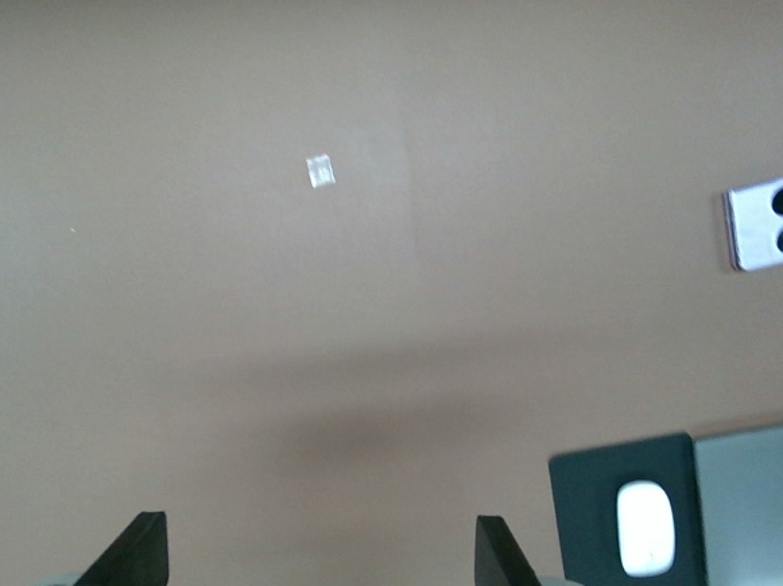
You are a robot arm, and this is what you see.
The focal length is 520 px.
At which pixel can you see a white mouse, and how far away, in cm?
(644, 527), 58.6 cm
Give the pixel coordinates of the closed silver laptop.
(743, 512)
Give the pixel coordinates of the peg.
I can't spot any peg.
